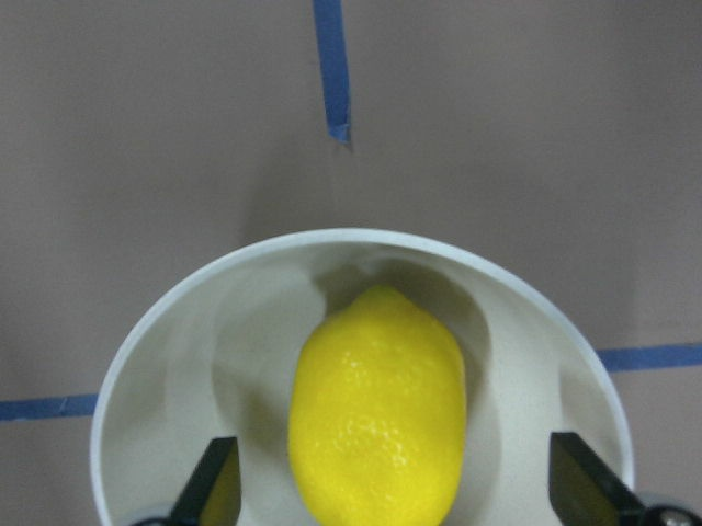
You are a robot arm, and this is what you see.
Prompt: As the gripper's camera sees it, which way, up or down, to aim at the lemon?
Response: In the wrist camera image, pointing straight at the lemon requires the gripper to move up.

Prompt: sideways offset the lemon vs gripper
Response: To line the gripper up with the lemon, it needs to move 0.004 m to the left.

